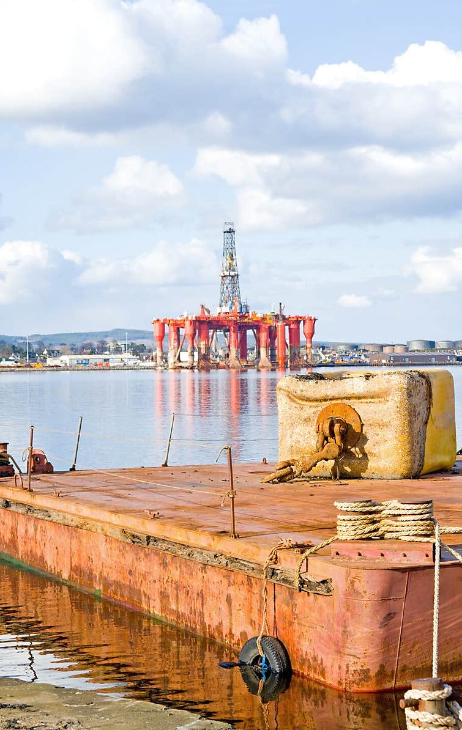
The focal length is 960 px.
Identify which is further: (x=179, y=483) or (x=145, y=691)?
(x=179, y=483)

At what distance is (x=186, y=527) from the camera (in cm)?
1096

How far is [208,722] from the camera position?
299 inches

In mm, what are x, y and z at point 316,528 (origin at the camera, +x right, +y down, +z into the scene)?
(921, 1774, 10415)

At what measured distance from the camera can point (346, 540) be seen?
880 centimetres

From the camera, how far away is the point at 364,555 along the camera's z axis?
335 inches

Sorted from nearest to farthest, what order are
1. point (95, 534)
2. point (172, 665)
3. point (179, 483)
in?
point (172, 665) → point (95, 534) → point (179, 483)

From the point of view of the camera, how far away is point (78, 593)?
13.3 meters

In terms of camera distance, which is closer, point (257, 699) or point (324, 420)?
point (257, 699)

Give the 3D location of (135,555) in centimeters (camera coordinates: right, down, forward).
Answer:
(-117, 233, 1176)

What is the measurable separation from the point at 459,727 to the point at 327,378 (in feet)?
28.6

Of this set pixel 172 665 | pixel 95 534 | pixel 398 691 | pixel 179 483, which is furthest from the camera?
pixel 179 483

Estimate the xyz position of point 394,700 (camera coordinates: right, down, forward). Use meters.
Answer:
(1.38, 2.85, 8.14)

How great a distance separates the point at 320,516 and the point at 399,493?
1.67m

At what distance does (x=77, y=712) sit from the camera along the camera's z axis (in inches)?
311

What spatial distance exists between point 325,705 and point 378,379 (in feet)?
20.6

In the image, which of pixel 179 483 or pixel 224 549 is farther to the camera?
pixel 179 483

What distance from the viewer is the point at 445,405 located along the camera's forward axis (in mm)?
14532

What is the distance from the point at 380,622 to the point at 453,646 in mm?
848

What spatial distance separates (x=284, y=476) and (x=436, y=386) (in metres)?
2.65

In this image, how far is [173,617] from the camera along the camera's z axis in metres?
11.0

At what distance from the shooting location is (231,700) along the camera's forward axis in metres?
8.71

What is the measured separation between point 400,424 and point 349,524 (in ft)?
16.6
